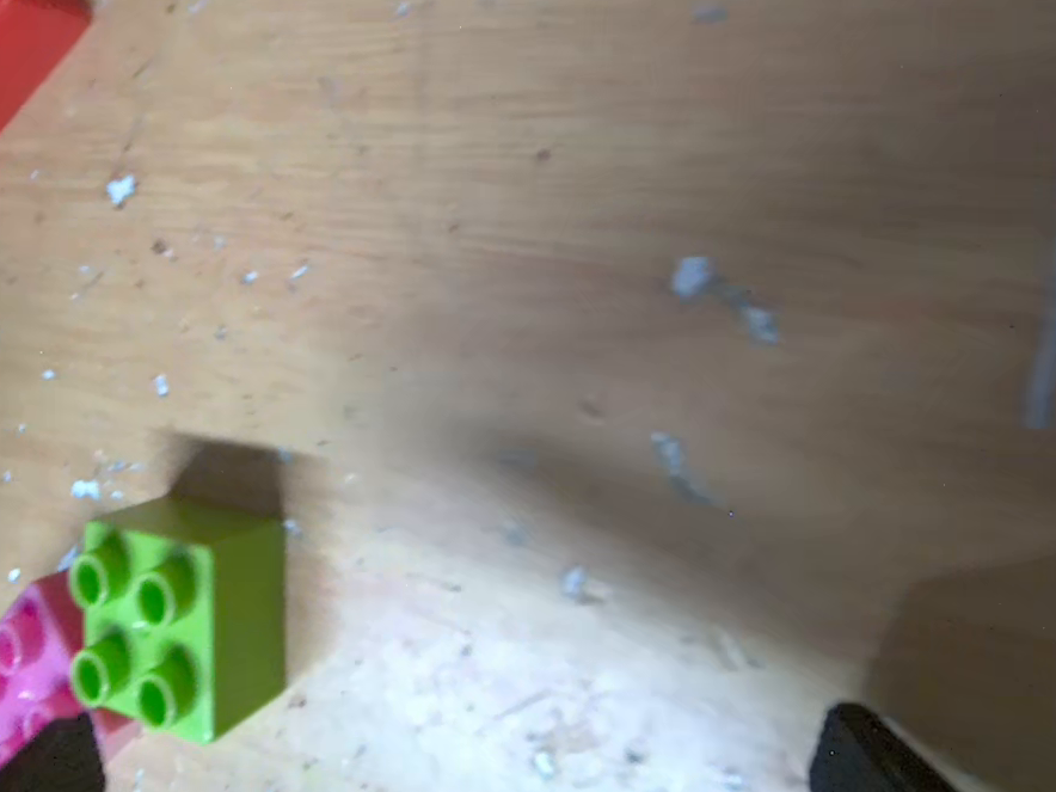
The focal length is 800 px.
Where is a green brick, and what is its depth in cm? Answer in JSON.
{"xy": [195, 660], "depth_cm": 13.4}
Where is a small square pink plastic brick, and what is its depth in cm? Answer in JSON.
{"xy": [11, 685], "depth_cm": 15.8}
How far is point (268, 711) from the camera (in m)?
0.15
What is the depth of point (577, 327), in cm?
12.1
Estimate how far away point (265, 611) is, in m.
0.14
